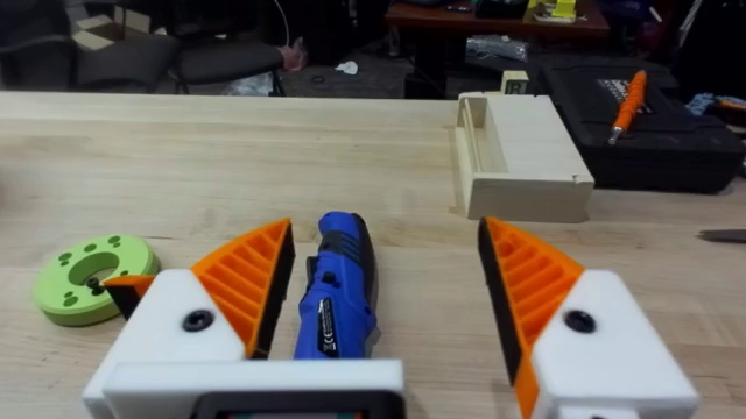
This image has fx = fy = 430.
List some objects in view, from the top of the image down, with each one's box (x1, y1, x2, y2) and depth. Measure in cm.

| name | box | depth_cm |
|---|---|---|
| black office chair | [0, 0, 180, 92] | 145.5 |
| brown wooden desk | [386, 0, 610, 99] | 134.7 |
| black office chair | [164, 0, 286, 95] | 207.8 |
| cardboard box | [72, 7, 150, 50] | 311.4 |
| black tool case | [532, 56, 746, 193] | 42.4 |
| orange screwdriver | [608, 71, 647, 145] | 45.5 |
| small wooden block | [501, 71, 529, 94] | 56.7 |
| brown wooden desk | [0, 92, 746, 419] | 49.2 |
| small wooden block | [455, 93, 594, 222] | 42.5 |
| blue cordless screwdriver | [294, 212, 376, 360] | 29.1 |
| green plastic ring | [33, 235, 160, 326] | 33.7 |

